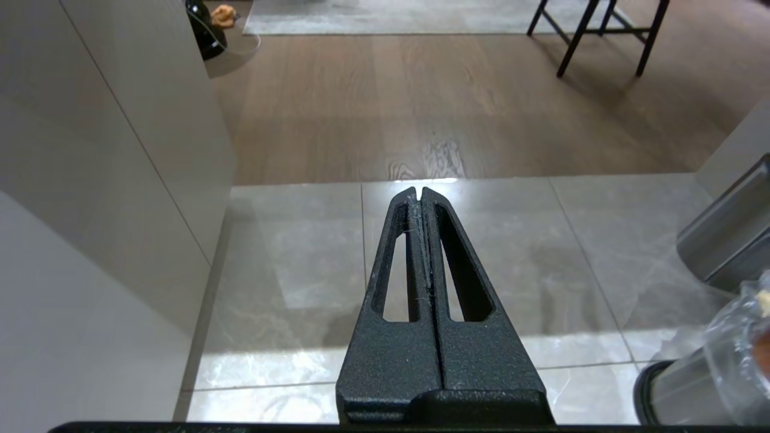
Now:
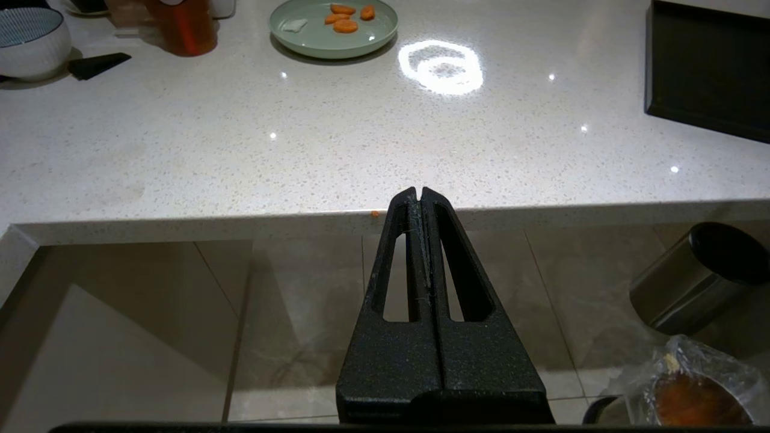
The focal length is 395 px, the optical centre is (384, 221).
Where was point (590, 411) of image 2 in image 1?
[642, 378]
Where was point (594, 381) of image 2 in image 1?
[643, 343]
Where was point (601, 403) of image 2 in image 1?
[655, 369]
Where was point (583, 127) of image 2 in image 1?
out of view
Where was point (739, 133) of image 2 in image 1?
out of view
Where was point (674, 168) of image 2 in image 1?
out of view
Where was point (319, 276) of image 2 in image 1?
[310, 226]
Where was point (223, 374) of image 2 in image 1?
[185, 325]
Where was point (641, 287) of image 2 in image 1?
[693, 237]
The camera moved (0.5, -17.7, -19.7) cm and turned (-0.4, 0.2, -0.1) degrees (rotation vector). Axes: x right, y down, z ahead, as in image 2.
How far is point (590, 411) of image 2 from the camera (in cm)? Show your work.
Match in image 1: (642, 378)
Lens distortion: small
Corrected for the turn = (642, 378) rotated by (0.4, -0.2, 0.1) degrees = (639, 375)
Disparity in x = 639 - 590 = 49 px
Pixels from centre = 639 - 384 = 255 px
Depth = (focal length × move right - pixels from centre × move ahead) / disparity = (395 × 0.5 - 255 × (-19.7)) / 49 = (197.5 - (-5023.5)) / 49 = 5221 / 49 = 106.6 cm
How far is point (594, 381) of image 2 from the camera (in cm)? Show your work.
Match in image 1: (643, 343)
Lens distortion: small
Corrected for the turn = (643, 343) rotated by (0.4, -0.2, 0.1) degrees = (640, 340)
Disparity in x = 640 - 594 = 46 px
Pixels from centre = 640 - 384 = 256 px
Depth = (focal length × move right - pixels from centre × move ahead) / disparity = (395 × 0.5 - 256 × (-19.7)) / 46 = (197.5 - (-5043.2)) / 46 = 5240.7 / 46 = 113.9 cm
